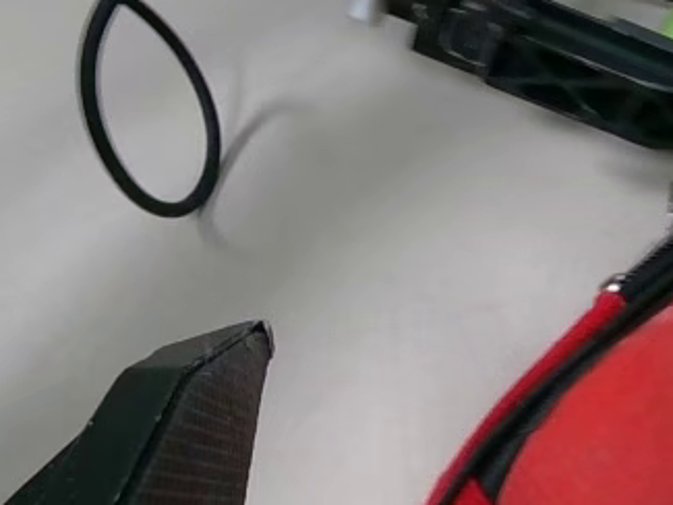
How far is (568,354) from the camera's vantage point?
17.8cm

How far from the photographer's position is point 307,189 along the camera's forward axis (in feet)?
0.862

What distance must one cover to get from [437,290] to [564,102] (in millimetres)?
61

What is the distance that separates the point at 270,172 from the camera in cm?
27.4

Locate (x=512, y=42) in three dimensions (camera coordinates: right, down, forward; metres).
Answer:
(0.045, -0.054, 0.207)

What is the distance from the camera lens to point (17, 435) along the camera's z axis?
0.249 m

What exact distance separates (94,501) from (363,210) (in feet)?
0.609

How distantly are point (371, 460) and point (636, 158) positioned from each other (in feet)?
0.353

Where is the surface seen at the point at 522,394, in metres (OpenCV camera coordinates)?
(0.041, 0.031, 0.176)

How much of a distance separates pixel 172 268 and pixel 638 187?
0.144m

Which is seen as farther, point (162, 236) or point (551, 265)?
point (162, 236)

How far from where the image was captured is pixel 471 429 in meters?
0.185

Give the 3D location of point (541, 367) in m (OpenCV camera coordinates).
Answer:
(0.046, 0.026, 0.179)

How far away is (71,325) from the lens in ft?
0.876

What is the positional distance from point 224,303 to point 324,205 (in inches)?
1.65

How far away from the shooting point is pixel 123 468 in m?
0.069

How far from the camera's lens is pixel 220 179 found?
282 mm

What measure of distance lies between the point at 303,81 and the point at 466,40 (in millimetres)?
93

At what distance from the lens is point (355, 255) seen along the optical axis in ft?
0.780
